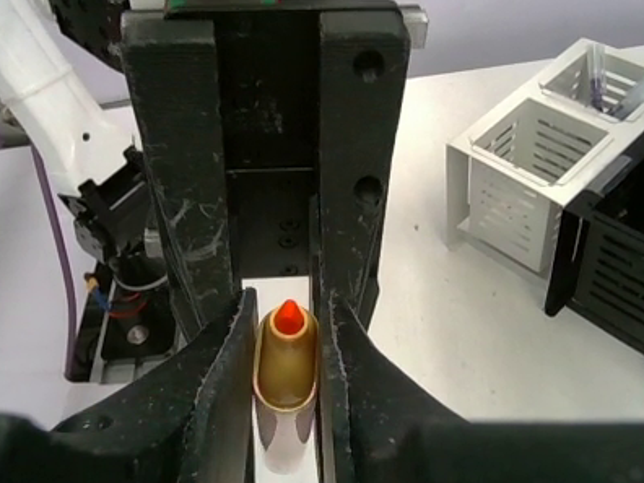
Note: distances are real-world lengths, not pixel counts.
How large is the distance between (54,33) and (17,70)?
13.62 inches

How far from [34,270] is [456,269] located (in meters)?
0.436

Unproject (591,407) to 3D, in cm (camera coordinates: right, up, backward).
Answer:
(20.4, -12.6, -48.2)

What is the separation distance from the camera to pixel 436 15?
78.4 centimetres

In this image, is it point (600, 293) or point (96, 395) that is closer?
point (600, 293)

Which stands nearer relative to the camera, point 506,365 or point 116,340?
point 506,365

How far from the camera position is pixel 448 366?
1.718ft

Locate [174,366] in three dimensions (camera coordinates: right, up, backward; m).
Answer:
(-0.022, -0.019, -0.096)

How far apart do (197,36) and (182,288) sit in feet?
0.220

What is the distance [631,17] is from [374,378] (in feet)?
2.777

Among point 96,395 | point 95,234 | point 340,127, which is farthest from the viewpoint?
point 96,395

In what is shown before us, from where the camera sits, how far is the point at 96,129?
49.9 cm

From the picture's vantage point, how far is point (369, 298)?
0.174m

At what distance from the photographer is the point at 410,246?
0.615 meters

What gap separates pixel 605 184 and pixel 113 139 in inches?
14.84

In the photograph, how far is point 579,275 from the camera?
498 mm

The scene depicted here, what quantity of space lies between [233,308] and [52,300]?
0.571 m

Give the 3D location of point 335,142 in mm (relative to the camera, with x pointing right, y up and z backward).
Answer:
(3, 25, -161)

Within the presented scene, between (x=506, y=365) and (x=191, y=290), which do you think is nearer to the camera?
(x=191, y=290)

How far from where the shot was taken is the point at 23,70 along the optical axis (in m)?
0.453

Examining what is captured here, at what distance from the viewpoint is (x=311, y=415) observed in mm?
139

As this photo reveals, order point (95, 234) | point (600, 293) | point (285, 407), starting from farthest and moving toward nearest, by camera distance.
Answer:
1. point (95, 234)
2. point (600, 293)
3. point (285, 407)

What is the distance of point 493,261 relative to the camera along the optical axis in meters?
0.587
